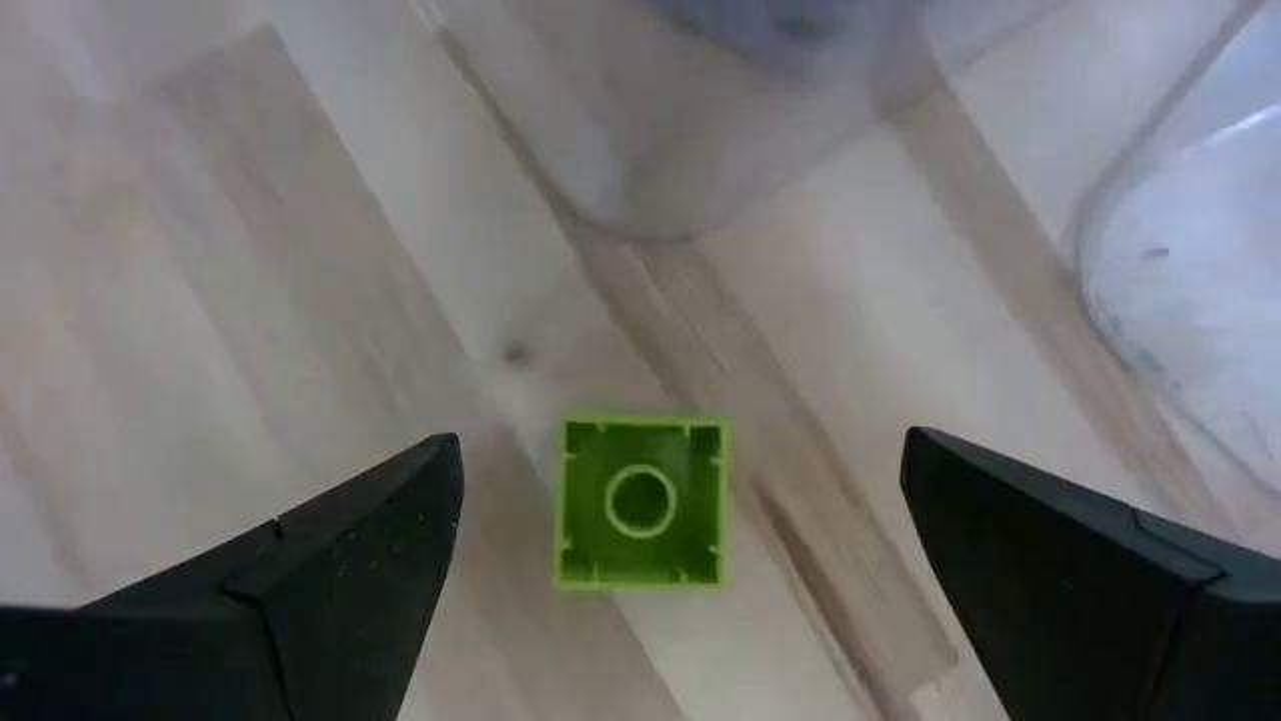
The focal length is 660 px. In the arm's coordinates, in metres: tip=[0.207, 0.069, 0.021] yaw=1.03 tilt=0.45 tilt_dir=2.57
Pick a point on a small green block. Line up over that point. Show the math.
Small green block: pixel (643, 463)
Going straight down, the gripper lands at: (693, 463)
Error right in the picture ≈ -0.009 m
Error up in the picture ≈ 0.000 m
Picture right, in the arm's axes = (cos(yaw), sin(yaw)) = (cos(1.03), sin(1.03)) = (0.515, 0.857)
Picture up, in the arm's axes = (-sin(yaw), cos(yaw)) = (-0.857, 0.515)
Move = error right × picture right + error up × picture up = -0.009 × (0.515, 0.857) + 0.000 × (-0.857, 0.515) = (-0.005, -0.008) m
Goal = tip + move = (0.207, 0.069) + (-0.005, -0.008) = (0.202, 0.061) m
Length of the move = √((-0.005)² + (-0.008)²) = 0.009 m
Lined up already (within 0.02 m)? 0.009 < 0.02, so yes
